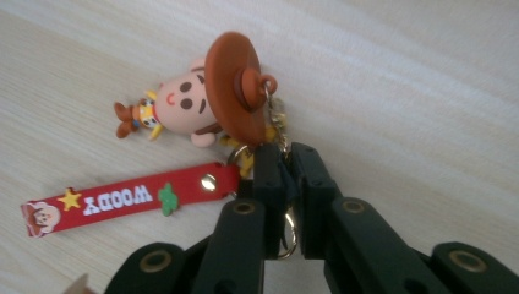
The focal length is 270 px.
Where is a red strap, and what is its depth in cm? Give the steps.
Location: (202, 183)
Edges: (128, 180), (134, 212)
Apparent span = √((134 - 128)² + (212 - 180)²) = 33 px
Actual span ≈ 1.6 cm
Distance = focal length × actual span / apparent span = 270 × 1.6 / 33 = 13.1 cm
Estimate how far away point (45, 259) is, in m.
0.14
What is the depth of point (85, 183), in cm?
13.8
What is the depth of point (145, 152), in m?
0.13
